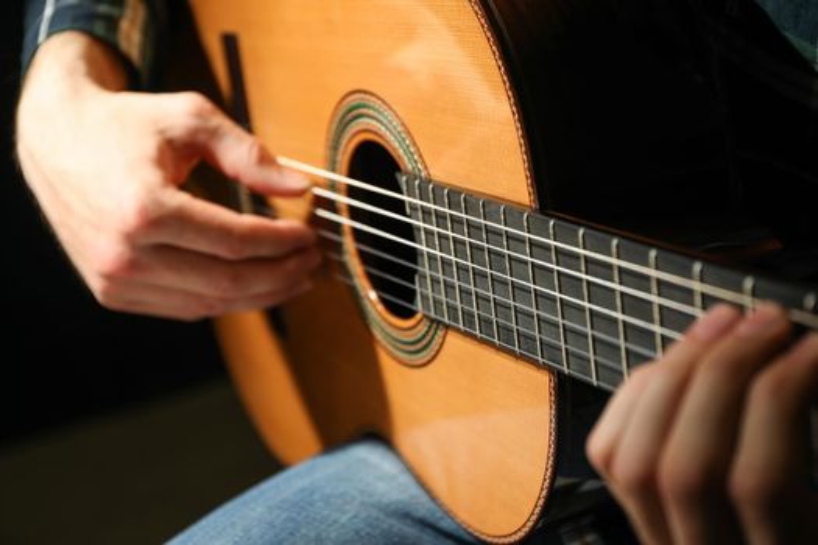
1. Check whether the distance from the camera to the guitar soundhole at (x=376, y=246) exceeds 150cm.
No
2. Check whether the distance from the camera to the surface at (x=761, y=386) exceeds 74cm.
No
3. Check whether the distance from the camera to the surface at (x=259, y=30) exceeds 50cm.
Yes
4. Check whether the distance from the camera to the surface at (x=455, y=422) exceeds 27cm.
Yes
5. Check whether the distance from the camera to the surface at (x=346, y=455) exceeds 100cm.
No
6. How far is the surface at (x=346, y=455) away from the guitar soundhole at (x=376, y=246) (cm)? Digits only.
11.1
